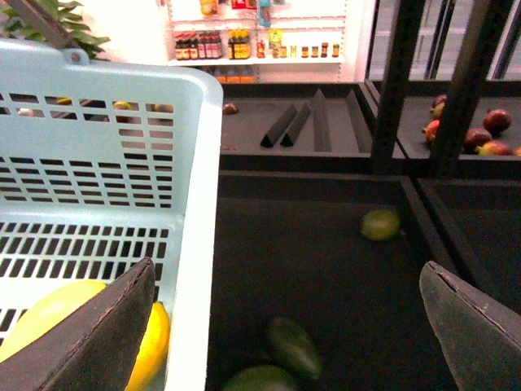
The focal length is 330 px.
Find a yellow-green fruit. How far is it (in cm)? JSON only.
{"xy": [381, 225], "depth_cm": 69.2}
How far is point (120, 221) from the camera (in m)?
0.391
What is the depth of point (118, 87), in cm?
28.4
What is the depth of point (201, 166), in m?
0.224
